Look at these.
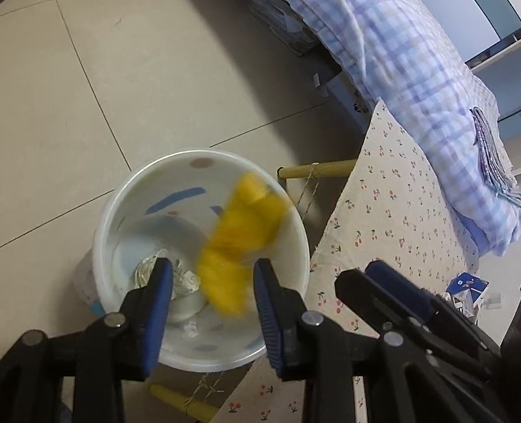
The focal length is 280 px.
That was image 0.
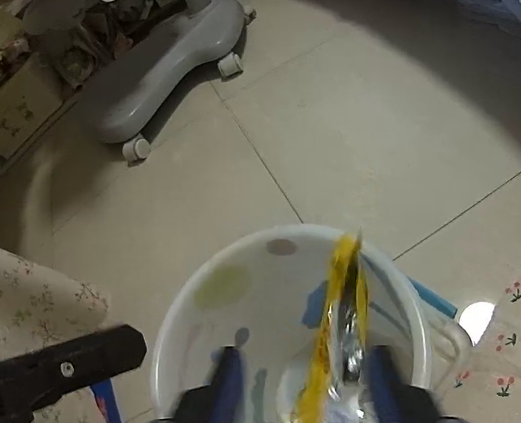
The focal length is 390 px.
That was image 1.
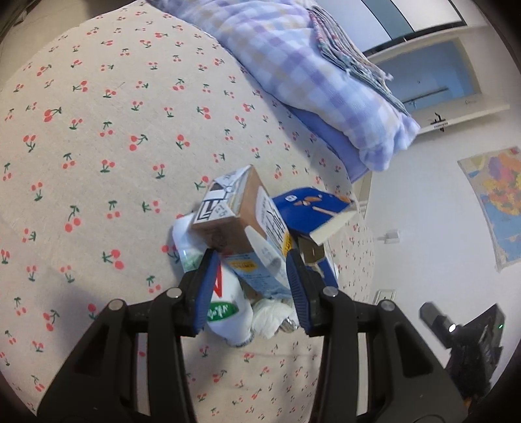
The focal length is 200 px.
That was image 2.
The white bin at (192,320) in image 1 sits 0.278 m from the camera.
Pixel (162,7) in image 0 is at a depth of 0.605 m.
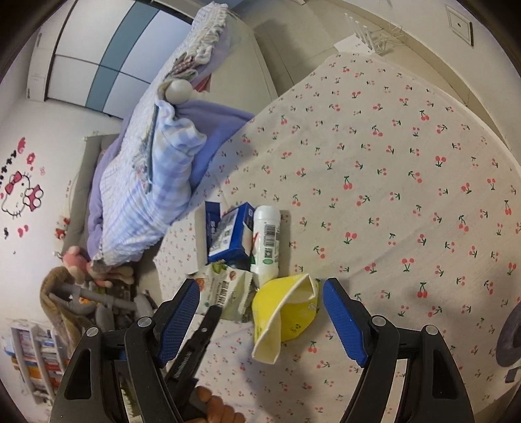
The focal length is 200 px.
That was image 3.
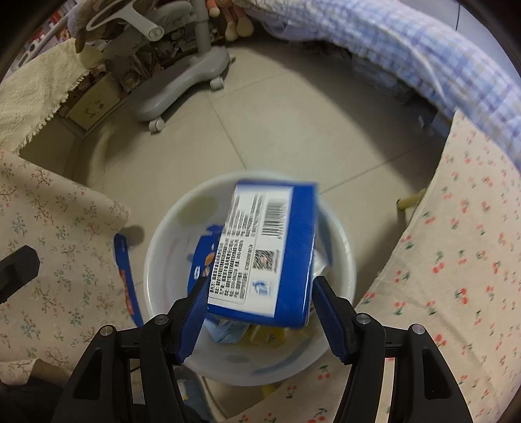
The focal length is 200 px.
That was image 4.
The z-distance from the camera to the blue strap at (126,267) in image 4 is 0.503 m.
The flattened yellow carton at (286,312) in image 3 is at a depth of 0.227 m.
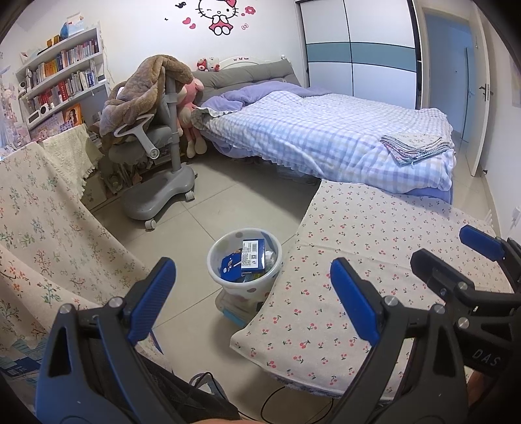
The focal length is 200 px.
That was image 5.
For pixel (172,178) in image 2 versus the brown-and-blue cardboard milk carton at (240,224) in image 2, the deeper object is pixel (172,178) in image 2.
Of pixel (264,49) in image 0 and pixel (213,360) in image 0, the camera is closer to pixel (213,360) in image 0.
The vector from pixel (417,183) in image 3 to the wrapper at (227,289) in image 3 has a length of 0.271 m.
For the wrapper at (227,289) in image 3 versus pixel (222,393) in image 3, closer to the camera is the wrapper at (227,289) in image 3.
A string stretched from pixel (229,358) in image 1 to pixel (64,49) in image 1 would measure 1.678 m.
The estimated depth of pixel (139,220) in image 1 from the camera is 0.824 m.
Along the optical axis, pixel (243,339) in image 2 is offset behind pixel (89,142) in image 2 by 0.029 m.
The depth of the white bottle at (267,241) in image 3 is 0.259 m.
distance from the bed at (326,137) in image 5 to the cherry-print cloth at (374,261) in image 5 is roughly 0.570 m
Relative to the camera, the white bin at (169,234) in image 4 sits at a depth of 0.190 m.
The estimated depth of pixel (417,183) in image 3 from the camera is 0.173 m.
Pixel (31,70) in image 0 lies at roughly 0.386 m from the camera.
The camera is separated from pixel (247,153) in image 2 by 0.215 m.
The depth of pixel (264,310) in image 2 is 0.157 m.
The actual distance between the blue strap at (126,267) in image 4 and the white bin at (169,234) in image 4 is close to 0.461 m.
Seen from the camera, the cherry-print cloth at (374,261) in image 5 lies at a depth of 0.379 m.
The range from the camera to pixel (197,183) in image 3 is 0.434 m.
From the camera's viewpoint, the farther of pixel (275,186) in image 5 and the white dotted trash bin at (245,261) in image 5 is pixel (275,186) in image 5.
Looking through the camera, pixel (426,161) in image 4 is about 0.461 m away.
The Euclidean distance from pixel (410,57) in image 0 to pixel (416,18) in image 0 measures 0.134 m.
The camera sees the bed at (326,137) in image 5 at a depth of 0.771 m.
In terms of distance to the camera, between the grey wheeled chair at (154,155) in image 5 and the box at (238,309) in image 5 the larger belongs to the grey wheeled chair.
